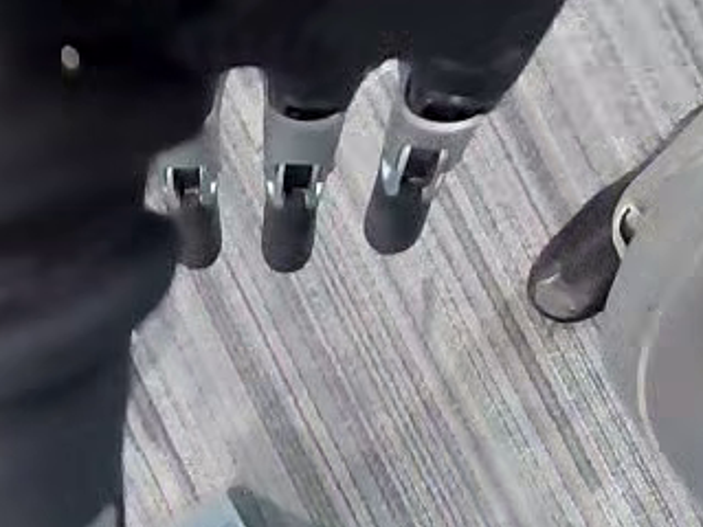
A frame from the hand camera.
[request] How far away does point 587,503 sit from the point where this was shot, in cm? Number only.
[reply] 57.5
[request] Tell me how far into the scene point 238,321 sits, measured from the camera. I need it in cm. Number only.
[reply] 64.0
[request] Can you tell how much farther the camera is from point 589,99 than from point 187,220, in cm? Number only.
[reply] 42.9
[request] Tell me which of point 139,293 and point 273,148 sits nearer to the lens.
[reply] point 139,293
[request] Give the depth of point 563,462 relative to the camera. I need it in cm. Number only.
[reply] 57.9
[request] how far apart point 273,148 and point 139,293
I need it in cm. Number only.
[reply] 10.1
